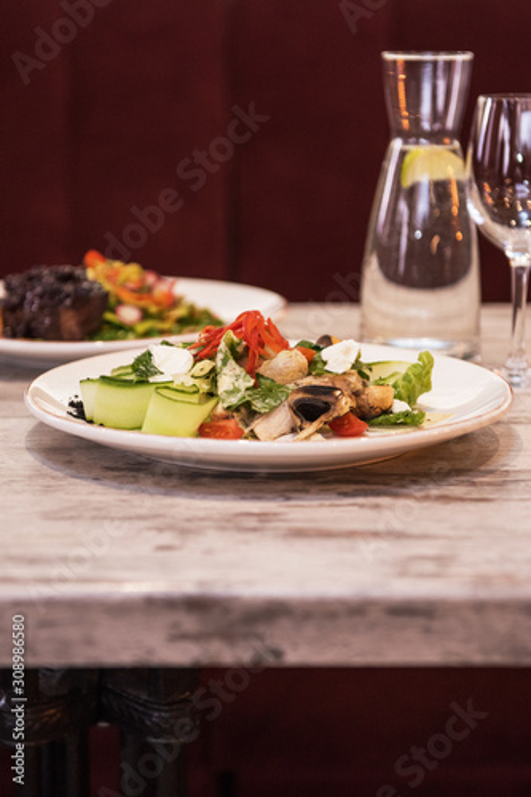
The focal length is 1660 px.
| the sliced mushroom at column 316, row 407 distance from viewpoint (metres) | 0.96 |
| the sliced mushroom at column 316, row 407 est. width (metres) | 0.03 |
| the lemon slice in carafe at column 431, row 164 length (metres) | 0.05 |
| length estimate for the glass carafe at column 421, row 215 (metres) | 0.23 |
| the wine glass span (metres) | 0.20 |
